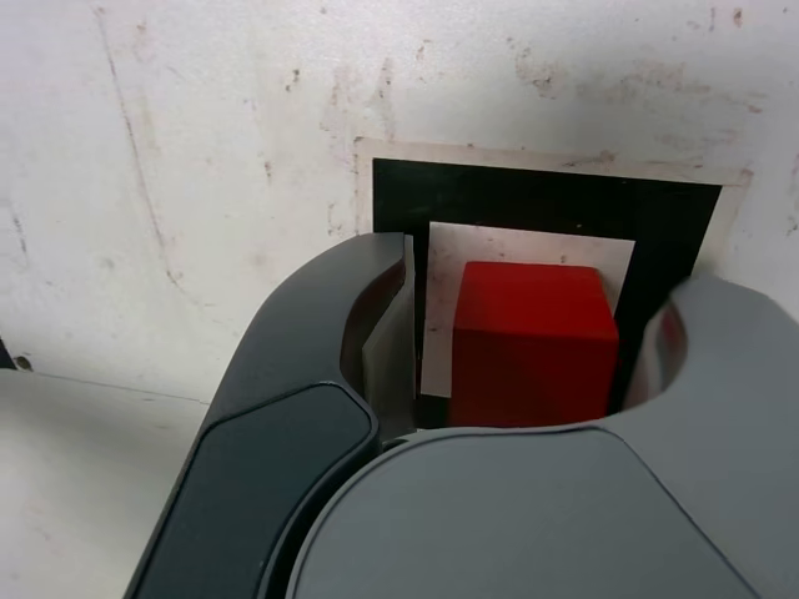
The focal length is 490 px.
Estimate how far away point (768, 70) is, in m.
0.115
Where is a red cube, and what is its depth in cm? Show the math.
Location: (533, 336)
Endpoints: (453, 342), (616, 350)
Span in pixels = sqrt((616 - 453)^2 + (350 - 342)^2) = 163 px
Actual span: about 3.9 cm
Distance = focal length * actual span / span in pixels = 490 * 3.9 / 163 = 11.7 cm
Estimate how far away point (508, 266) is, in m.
0.151
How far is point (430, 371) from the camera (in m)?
0.182
